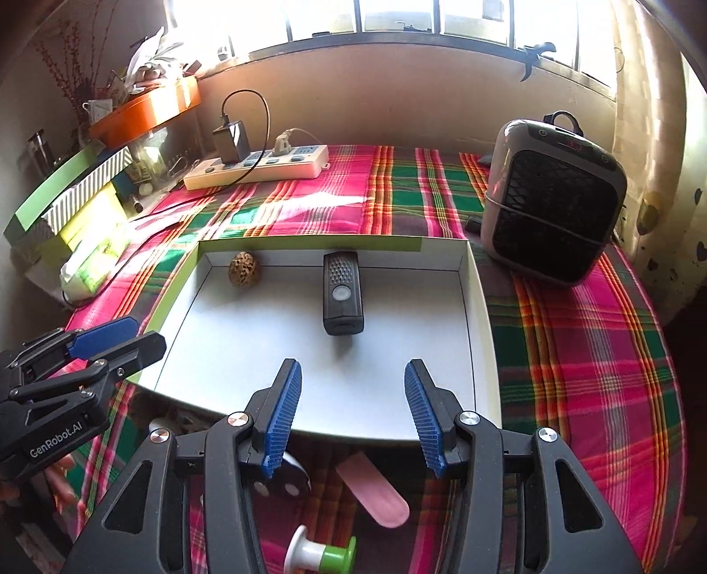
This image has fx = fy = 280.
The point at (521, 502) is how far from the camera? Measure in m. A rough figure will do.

0.05

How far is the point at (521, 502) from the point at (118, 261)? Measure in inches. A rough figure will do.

18

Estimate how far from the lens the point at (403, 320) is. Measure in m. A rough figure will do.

0.20

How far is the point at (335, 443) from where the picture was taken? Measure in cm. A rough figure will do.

14

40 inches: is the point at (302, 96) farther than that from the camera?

nope

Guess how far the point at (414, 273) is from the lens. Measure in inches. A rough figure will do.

9

